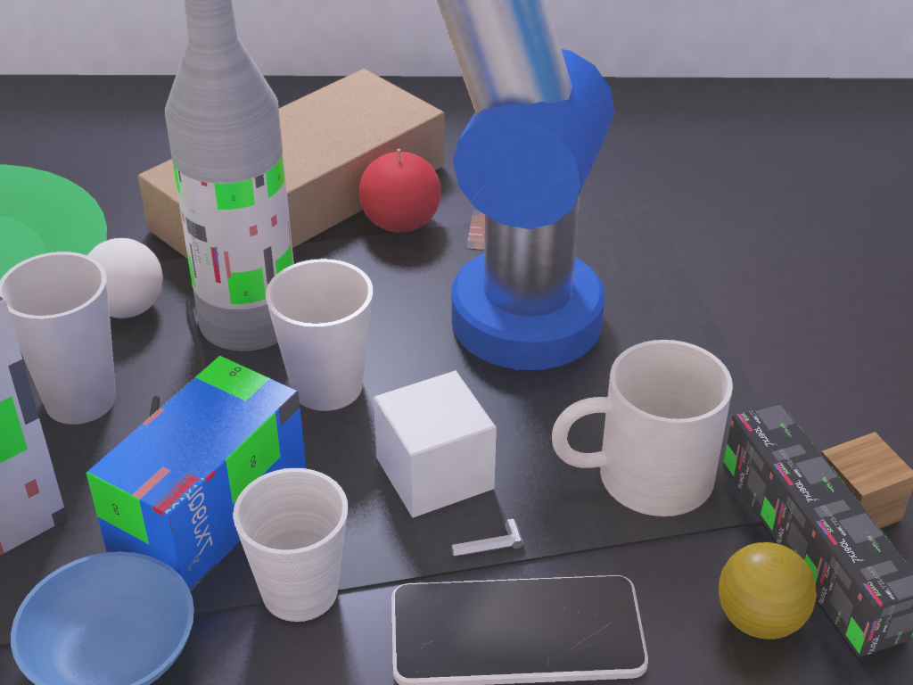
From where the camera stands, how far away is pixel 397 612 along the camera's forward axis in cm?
81.1

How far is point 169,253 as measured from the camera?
3.582ft

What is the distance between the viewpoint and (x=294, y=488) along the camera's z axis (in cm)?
81.1

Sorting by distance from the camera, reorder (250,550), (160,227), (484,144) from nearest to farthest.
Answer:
(250,550), (484,144), (160,227)

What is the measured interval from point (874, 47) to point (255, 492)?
804 millimetres

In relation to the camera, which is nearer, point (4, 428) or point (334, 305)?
point (4, 428)

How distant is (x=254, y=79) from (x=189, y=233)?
12.7 cm

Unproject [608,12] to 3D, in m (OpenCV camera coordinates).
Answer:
(0.143, -0.310, 1.262)

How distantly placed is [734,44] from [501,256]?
46.5 centimetres

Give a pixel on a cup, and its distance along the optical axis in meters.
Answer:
[324,347], 0.901 meters

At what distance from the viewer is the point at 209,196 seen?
0.91m

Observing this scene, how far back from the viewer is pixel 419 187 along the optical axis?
1.07 metres

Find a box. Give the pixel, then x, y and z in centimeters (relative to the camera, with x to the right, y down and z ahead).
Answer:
(196,467), at (-15.6, 7.5, 80.4)

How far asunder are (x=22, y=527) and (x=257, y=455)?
158 mm

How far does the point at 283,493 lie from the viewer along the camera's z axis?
0.81 m

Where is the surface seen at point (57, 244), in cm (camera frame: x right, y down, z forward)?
(-32.3, -7.9, 108.4)

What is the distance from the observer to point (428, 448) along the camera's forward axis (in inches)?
33.10

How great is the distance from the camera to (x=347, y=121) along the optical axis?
3.729 feet

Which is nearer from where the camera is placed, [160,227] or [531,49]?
[531,49]
